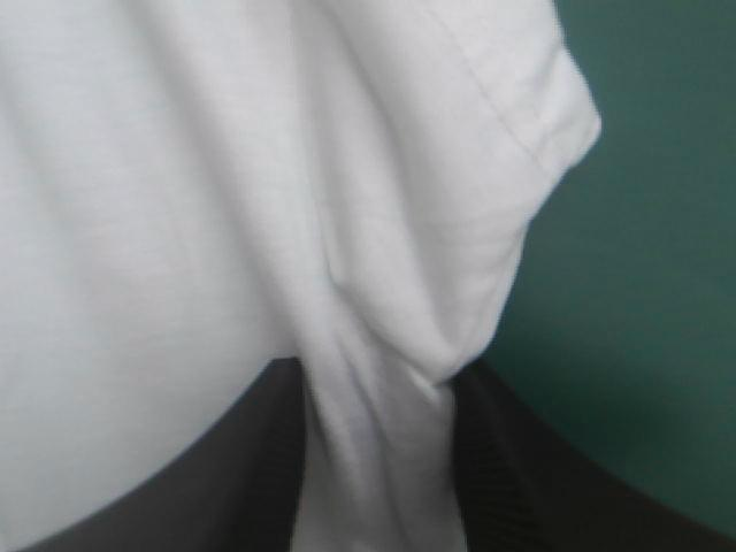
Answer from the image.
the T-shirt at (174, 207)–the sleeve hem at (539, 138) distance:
0.08 metres.
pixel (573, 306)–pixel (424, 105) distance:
0.05 metres.
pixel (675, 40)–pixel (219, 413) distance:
0.13 metres.
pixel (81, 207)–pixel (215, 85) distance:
0.04 metres.
